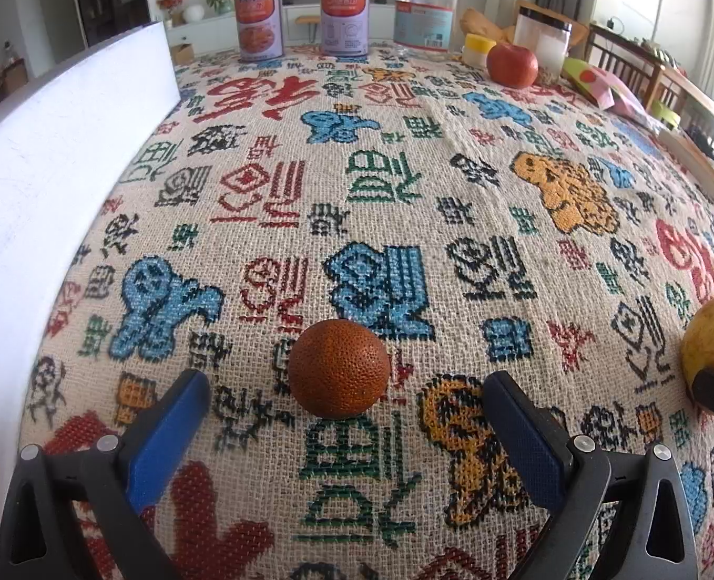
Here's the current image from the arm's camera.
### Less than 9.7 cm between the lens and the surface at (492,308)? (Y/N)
N

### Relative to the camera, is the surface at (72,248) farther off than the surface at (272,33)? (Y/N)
N

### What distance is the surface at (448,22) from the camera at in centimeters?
31.3

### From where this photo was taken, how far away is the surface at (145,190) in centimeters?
17.9

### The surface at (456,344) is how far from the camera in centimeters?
12.5

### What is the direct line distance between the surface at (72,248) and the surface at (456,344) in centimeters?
22.1

